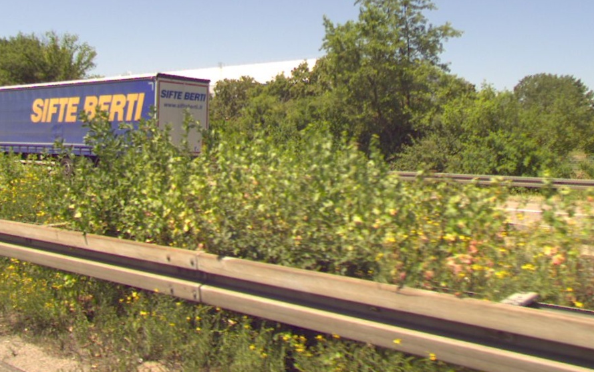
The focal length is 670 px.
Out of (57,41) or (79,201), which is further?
(57,41)

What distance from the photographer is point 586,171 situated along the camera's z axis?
24842 mm

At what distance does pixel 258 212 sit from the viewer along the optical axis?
15.9 metres

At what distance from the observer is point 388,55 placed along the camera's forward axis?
94.2ft

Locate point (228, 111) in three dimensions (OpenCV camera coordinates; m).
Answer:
(-2.35, -2.50, 22.75)

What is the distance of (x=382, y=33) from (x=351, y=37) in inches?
72.5

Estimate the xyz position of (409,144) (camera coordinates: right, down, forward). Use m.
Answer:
(4.76, -1.75, 28.63)

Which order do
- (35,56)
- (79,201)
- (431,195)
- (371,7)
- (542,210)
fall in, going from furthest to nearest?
(35,56), (371,7), (79,201), (542,210), (431,195)

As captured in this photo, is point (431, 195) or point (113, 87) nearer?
point (431, 195)

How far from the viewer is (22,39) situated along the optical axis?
7270cm

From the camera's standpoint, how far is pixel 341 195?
445 centimetres

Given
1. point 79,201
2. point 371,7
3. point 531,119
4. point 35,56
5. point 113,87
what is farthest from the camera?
point 35,56

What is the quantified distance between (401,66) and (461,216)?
25.8 m

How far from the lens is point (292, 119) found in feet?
109

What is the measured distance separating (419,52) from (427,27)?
2408 mm

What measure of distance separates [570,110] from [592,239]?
2484 cm

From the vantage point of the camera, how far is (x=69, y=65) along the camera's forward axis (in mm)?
72273

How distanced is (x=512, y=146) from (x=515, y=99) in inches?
73.2

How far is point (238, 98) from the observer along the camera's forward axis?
2304 cm

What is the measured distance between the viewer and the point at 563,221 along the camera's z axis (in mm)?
3474

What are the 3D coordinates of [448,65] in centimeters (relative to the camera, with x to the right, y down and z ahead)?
(679, -529, 3003)

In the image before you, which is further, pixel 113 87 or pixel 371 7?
pixel 371 7

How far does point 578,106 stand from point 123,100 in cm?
1775
